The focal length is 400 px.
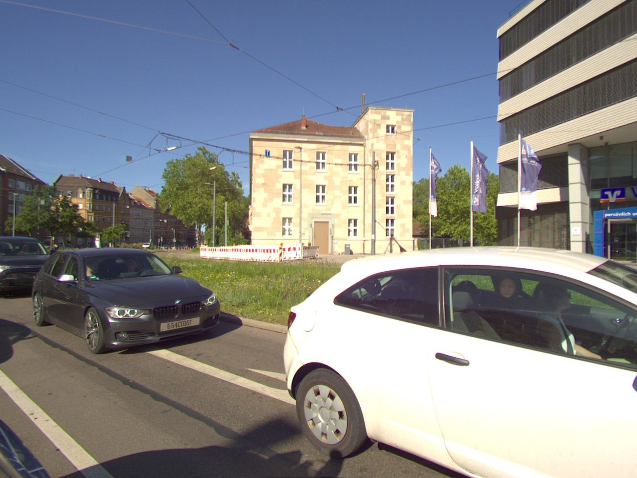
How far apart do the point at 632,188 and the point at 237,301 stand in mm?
30559

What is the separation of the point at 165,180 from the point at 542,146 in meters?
54.0

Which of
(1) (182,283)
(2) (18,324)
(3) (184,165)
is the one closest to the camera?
(1) (182,283)

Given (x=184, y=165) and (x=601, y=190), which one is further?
(x=184, y=165)

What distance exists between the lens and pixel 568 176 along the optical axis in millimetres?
28572

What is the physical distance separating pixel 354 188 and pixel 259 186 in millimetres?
10381

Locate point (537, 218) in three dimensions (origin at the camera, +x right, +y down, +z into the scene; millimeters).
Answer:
(19099, -1704, 34677)

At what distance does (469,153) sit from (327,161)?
21.5 meters

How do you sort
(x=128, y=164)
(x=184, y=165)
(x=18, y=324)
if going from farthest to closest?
(x=184, y=165) > (x=128, y=164) > (x=18, y=324)

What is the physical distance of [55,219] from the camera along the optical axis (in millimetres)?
71093

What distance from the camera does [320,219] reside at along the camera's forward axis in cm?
4277

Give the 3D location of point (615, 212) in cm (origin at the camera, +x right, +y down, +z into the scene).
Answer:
(1966, -168, 2629)

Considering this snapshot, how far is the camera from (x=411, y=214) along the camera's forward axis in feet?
141

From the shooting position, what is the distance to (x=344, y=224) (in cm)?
4316

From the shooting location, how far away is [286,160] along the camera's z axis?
42391 millimetres

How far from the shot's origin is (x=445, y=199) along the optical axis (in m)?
64.6

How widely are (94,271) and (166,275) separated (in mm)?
1369

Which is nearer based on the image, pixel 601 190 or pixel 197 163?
pixel 601 190

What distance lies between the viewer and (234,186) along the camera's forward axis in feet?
223

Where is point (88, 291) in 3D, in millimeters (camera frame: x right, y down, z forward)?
(-3213, 711, 5555)

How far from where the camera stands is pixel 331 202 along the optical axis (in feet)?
141

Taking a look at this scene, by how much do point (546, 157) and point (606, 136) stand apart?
5.58 metres
